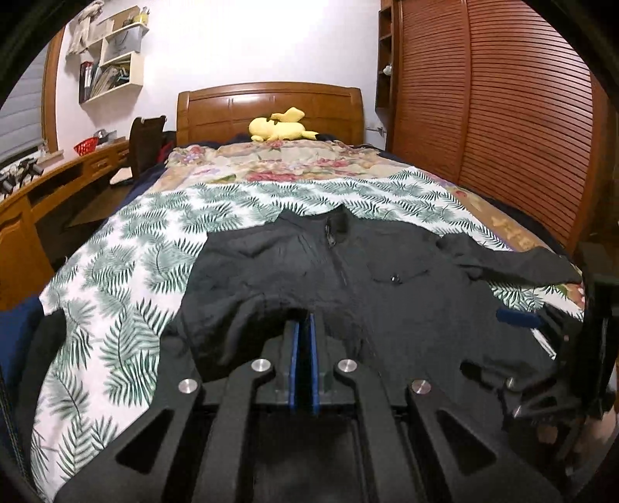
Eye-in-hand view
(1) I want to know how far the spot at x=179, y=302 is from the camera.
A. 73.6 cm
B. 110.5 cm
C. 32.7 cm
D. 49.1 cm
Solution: C. 32.7 cm
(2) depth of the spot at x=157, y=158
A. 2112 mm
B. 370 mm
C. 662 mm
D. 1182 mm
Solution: D. 1182 mm
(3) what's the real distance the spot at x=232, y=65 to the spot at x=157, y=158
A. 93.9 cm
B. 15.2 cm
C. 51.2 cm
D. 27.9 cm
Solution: A. 93.9 cm
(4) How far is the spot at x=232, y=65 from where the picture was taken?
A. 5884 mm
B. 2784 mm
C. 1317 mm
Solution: C. 1317 mm
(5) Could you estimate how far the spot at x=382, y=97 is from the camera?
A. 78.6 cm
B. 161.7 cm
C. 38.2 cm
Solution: B. 161.7 cm
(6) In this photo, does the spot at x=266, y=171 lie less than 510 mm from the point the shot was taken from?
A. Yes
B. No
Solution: B. No
